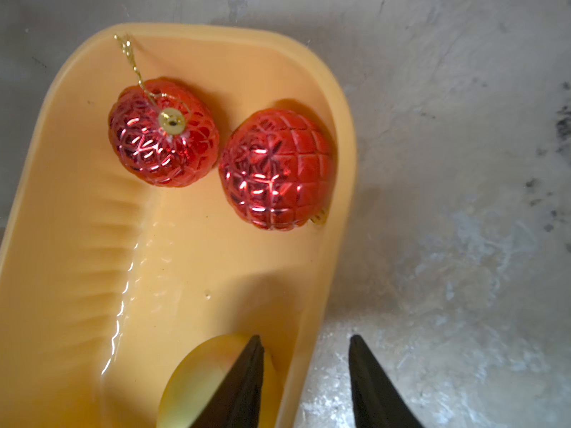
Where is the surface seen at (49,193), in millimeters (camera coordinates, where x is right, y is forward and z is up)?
(-128, 142, 10)

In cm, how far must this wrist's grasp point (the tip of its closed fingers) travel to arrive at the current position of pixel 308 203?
5.6

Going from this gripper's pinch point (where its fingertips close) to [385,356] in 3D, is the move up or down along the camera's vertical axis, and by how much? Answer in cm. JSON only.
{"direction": "down", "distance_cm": 2.0}

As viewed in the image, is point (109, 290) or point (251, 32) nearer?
point (251, 32)

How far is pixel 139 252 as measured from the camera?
0.626 ft

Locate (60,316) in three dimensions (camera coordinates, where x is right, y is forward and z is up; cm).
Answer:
(-14.0, 16.2, -6.0)

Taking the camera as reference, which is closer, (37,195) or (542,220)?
(542,220)

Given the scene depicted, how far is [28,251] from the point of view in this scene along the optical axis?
141 mm

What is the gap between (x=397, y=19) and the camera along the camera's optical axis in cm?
13.8

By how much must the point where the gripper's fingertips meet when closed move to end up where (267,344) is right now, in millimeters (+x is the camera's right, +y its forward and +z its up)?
(-19, 53, -24)

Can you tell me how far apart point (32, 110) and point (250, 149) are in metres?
0.283

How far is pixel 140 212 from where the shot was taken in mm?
187

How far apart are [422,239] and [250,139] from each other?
3.92 inches

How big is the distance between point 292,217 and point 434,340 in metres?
0.094

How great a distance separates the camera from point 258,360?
0.087 metres

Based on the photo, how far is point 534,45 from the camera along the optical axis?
0.368 feet

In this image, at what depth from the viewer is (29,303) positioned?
14.8 centimetres

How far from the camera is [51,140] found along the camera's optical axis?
0.450 ft

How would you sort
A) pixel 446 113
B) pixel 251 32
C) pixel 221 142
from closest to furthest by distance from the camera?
pixel 251 32 < pixel 446 113 < pixel 221 142

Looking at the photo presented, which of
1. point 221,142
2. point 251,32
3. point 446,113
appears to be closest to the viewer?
point 251,32

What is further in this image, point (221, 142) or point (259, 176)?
point (221, 142)

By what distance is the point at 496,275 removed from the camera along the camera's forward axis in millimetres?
110

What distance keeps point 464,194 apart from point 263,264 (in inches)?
4.70

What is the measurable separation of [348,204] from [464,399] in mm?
115

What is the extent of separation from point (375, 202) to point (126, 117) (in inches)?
5.37

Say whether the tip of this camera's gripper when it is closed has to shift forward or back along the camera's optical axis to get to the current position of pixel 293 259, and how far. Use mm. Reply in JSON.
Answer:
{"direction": "forward", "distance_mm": 52}

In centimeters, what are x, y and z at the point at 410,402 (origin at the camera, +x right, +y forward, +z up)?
(6.4, 11.8, -9.0)
